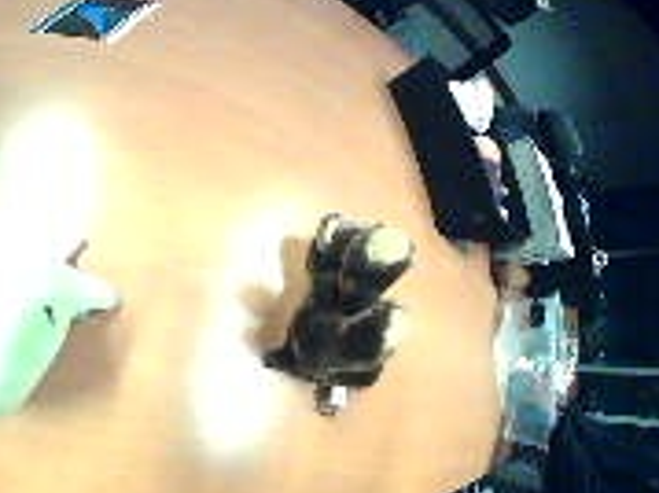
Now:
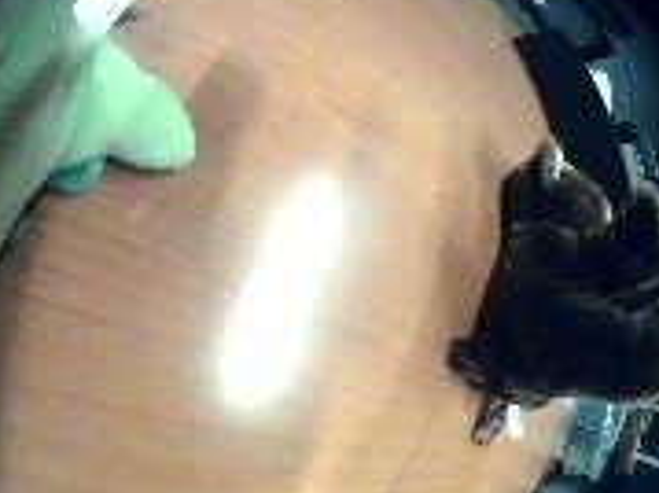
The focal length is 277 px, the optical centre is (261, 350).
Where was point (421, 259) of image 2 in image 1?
[231, 316]
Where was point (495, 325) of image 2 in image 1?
[289, 340]
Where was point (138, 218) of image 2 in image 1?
[106, 325]
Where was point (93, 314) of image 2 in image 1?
[94, 358]
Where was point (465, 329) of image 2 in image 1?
[279, 342]
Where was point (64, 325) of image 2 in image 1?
[85, 362]
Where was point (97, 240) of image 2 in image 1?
[93, 334]
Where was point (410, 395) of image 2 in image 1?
[240, 382]
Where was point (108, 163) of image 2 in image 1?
[93, 307]
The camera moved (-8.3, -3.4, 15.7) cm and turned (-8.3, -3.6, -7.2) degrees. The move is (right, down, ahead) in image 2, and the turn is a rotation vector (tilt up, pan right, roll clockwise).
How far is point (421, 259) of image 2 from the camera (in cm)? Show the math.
Same point in image 1: (231, 316)
Lens distortion: too large to triangulate
Depth by eye ≈ 11.9 cm
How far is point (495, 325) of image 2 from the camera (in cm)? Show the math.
Same point in image 1: (289, 340)
Lens distortion: too large to triangulate
Depth by eye ≈ 12.9 cm
